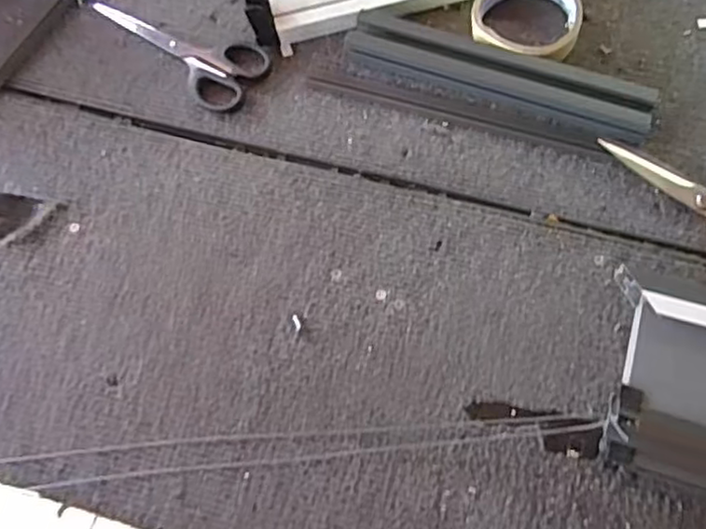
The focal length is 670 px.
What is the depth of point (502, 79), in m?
0.51
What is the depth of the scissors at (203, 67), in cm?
54.7
